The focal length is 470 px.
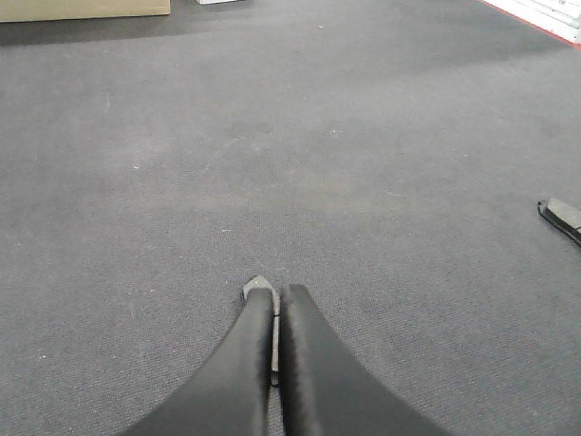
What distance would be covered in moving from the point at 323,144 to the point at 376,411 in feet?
1.899

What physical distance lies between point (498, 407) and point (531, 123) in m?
0.479

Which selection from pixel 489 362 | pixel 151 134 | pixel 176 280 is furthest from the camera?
pixel 151 134

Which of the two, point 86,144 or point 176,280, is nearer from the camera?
point 176,280

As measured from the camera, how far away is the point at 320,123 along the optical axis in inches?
26.60

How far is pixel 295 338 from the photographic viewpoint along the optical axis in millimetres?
91

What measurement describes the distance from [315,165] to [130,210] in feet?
0.758

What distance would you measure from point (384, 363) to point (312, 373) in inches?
13.21

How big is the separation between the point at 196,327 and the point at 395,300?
0.598 ft

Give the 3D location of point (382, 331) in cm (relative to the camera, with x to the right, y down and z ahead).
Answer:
(7.9, 9.8, 41.5)

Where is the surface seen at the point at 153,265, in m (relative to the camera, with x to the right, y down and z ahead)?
(-0.133, 0.046, 0.454)

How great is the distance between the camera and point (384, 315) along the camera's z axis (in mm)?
427

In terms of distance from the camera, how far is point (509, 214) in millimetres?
543

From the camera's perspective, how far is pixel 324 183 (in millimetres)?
567

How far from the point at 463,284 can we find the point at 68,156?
48.2 cm

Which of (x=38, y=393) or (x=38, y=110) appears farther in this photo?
(x=38, y=110)

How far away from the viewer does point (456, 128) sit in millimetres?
680

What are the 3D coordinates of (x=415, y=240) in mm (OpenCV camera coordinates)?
(132, 24, 501)

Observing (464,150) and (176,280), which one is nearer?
(176,280)

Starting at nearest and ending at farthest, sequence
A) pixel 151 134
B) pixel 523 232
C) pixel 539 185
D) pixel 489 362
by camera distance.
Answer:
1. pixel 489 362
2. pixel 523 232
3. pixel 539 185
4. pixel 151 134

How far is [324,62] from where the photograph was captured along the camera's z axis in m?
0.835

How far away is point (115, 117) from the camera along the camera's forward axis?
66.0 cm

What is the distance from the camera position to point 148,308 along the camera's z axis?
41.7cm
